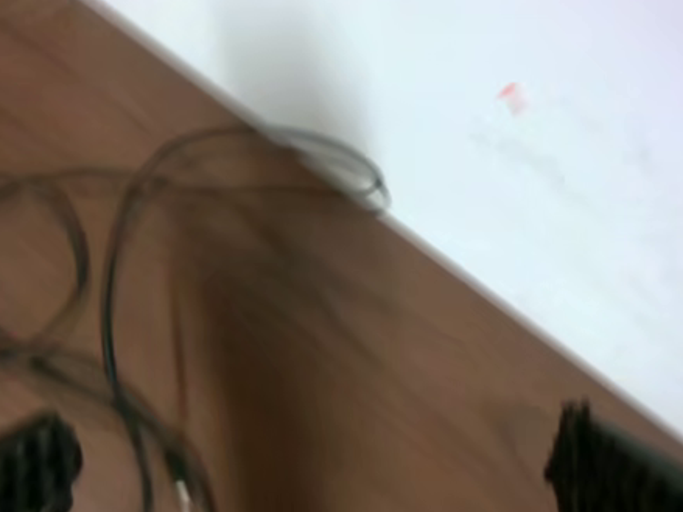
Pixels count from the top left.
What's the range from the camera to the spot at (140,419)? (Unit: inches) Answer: 12.6 inches
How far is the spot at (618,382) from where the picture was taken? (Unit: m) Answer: 0.472 metres
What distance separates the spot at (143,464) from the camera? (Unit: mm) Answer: 310 millimetres
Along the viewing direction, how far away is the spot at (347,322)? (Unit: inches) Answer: 16.0 inches
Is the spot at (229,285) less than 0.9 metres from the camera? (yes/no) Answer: Yes
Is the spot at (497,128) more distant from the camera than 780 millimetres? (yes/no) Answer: No
